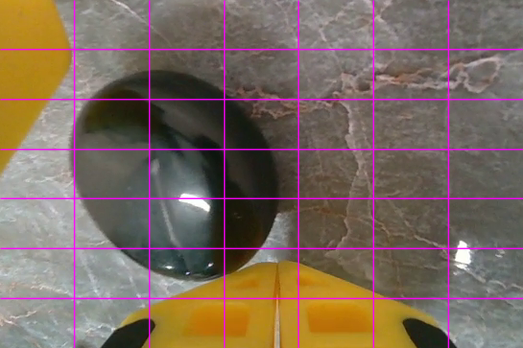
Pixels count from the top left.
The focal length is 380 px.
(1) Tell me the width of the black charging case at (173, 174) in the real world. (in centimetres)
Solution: roughly 4.8 cm
